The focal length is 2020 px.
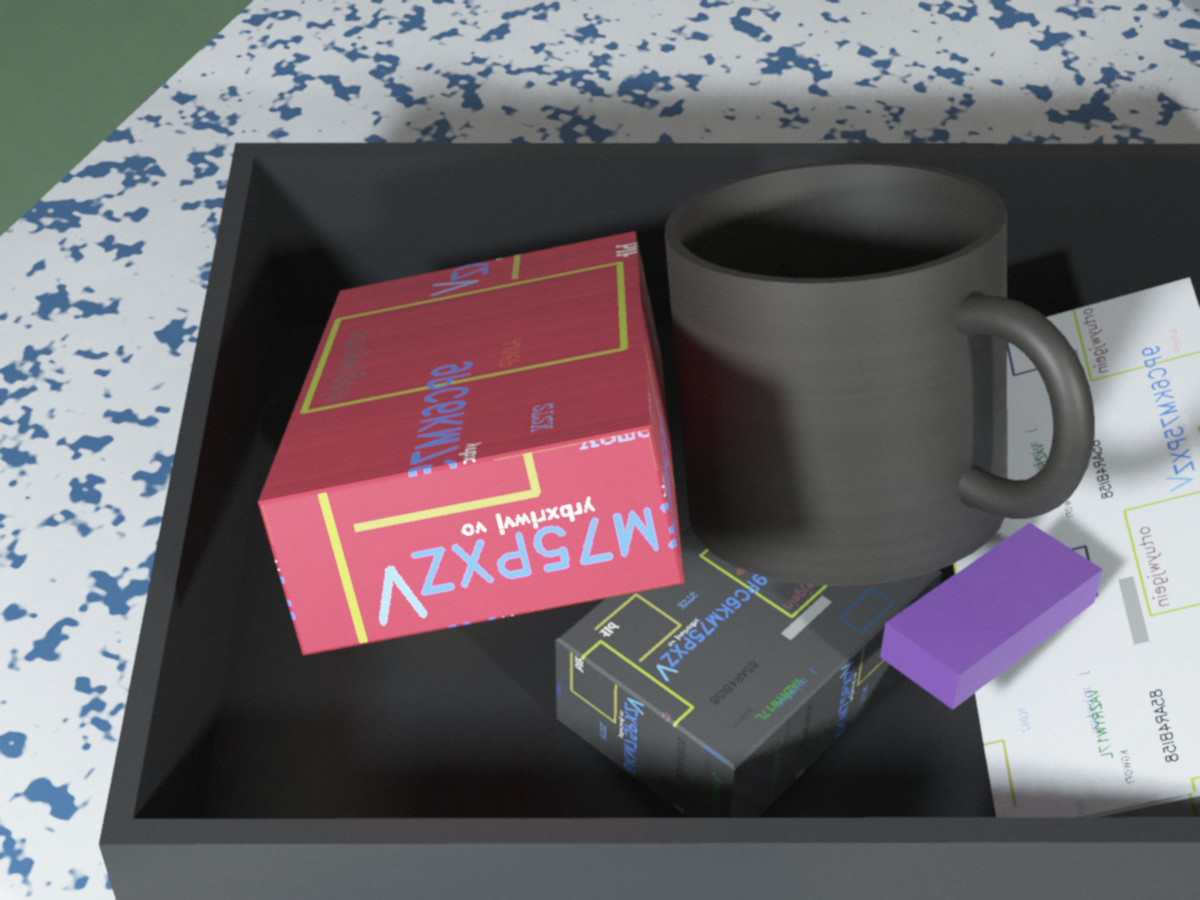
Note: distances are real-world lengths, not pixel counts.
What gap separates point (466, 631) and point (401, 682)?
2.6cm

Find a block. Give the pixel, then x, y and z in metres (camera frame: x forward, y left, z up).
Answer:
[990, 614], at (0.520, -0.100, -0.042)

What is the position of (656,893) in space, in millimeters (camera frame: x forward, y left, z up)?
(475, -13, -104)

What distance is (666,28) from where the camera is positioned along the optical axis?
2.676 ft

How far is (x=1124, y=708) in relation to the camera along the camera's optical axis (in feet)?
1.696

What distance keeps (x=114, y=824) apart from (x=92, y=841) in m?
0.091

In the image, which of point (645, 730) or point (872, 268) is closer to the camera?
point (645, 730)

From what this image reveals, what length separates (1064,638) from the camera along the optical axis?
1.765 feet

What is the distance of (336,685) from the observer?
0.581 meters

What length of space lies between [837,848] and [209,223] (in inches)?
14.68

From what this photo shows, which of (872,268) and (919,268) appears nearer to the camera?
(919,268)

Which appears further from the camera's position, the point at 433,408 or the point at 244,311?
the point at 244,311

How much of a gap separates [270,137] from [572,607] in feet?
0.851

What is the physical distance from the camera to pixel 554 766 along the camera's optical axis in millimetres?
561

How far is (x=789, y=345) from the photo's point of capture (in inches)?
19.62

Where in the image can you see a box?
(726, 678)

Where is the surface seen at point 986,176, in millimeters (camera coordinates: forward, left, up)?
(643, -123, 87)

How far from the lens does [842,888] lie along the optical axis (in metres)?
0.474

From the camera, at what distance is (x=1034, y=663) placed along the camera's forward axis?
1.759ft
